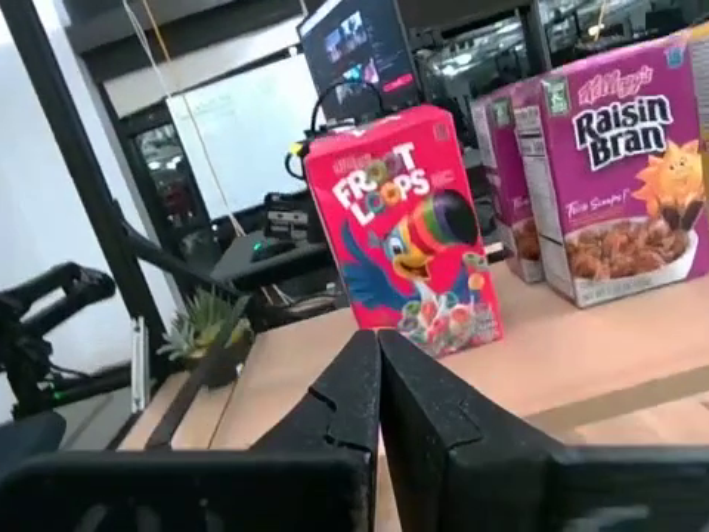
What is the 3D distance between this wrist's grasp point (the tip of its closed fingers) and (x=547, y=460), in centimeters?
7.3

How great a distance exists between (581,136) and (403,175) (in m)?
0.09

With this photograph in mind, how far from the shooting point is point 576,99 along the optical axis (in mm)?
237

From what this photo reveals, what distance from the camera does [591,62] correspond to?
0.770 feet

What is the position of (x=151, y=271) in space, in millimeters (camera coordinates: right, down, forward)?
(-336, 8, 774)

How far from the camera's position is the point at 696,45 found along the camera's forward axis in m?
0.27

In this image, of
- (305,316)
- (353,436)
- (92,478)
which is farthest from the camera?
(305,316)

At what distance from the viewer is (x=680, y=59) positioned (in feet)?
0.77

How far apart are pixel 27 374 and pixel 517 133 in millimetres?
873

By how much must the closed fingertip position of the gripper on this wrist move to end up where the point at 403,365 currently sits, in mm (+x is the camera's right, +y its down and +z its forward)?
(3, -1, -24)

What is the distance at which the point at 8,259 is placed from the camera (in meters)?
2.01

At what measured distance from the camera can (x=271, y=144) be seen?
11.045 ft

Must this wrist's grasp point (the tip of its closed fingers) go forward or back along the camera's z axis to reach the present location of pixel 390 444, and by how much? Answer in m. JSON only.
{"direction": "back", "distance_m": 0.020}

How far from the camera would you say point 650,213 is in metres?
0.25

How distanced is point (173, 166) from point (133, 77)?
26.67 inches

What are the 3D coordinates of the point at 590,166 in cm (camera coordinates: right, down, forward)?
(11.8, -5.0, 24.5)

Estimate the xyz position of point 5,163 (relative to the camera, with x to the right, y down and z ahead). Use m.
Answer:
(-1.503, -0.442, 1.974)

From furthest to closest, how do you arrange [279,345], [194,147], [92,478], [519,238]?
[194,147] > [279,345] > [519,238] > [92,478]

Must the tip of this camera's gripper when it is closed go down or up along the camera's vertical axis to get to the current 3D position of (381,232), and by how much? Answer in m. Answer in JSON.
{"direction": "up", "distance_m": 0.036}

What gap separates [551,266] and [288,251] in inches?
37.65

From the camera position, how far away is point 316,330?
35.4 centimetres

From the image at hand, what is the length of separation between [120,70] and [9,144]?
1.53 m

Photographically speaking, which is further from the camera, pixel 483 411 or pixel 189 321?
pixel 189 321

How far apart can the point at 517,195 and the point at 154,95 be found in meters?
3.57

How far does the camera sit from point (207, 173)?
332.7cm

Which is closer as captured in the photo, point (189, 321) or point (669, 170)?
point (669, 170)

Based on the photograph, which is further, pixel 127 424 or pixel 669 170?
pixel 127 424
